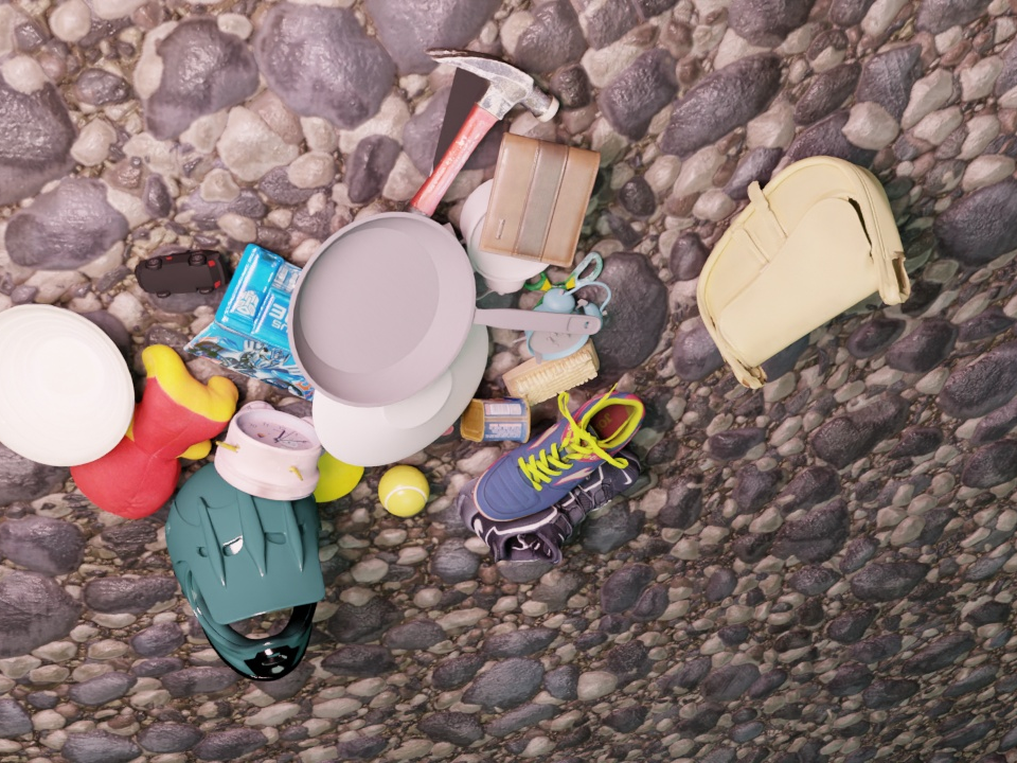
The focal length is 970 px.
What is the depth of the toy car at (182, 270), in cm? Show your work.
Endpoints: (135, 276), (227, 268)
Actual size ~ 9.4 cm
Apparent size = sqrt((227 - 135)**2 + (276 - 268)**2) = 92 px
Distance from the camera = focal length * actual size / apparent size = 970 * 9.4 / 92 = 99.1 cm
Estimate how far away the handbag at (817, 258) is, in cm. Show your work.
Endpoints: (700, 317), (889, 205)
Actual size ~ 24.1 cm
Apparent size = sqrt((889 - 700)**2 + (317 - 205)**2) = 220 px
Distance from the camera = focal length * actual size / apparent size = 970 * 24.1 / 220 = 106.3 cm
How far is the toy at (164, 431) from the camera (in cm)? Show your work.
Endpoints: (181, 357), (91, 502)
Actual size ~ 19.2 cm
Apparent size = sqrt((181 - 91)**2 + (502 - 357)**2) = 171 px
Distance from the camera = focal length * actual size / apparent size = 970 * 19.2 / 171 = 108.9 cm
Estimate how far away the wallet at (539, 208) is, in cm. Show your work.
Endpoints: (552, 142), (526, 260)
Actual size ~ 11.9 cm
Apparent size = sqrt((552 - 526)**2 + (260 - 142)**2) = 121 px
Distance from the camera = focal length * actual size / apparent size = 970 * 11.9 / 121 = 95.4 cm
